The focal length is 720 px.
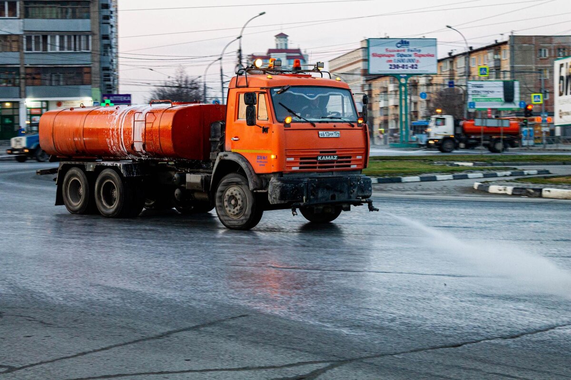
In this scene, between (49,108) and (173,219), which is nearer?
(173,219)

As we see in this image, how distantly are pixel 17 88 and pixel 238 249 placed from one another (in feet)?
214

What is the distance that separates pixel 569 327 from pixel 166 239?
6.32 metres

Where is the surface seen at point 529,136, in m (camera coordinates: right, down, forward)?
(22.69, -5.03, 66.75)

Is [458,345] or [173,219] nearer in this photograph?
[458,345]

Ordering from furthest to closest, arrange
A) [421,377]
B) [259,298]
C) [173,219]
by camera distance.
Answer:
[173,219], [259,298], [421,377]

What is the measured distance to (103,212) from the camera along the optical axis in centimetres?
1342

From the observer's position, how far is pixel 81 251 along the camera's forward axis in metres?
9.07

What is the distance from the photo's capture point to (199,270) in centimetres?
766

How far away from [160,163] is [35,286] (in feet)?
21.5

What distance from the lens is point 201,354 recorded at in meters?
4.59

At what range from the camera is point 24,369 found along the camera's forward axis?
430cm

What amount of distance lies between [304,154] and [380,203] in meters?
5.30

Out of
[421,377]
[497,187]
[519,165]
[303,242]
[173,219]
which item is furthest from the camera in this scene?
[519,165]

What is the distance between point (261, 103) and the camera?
35.5ft

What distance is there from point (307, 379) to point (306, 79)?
25.0 feet

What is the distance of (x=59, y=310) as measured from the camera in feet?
19.1

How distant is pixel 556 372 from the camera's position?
4.19 m

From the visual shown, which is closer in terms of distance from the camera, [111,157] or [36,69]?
[111,157]

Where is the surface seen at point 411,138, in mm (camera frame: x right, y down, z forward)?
(13318, -5392, 75625)

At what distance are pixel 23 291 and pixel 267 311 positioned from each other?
7.89ft

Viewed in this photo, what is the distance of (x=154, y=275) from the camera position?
7398 mm

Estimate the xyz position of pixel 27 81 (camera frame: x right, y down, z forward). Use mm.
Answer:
(-24738, -10439, 68875)
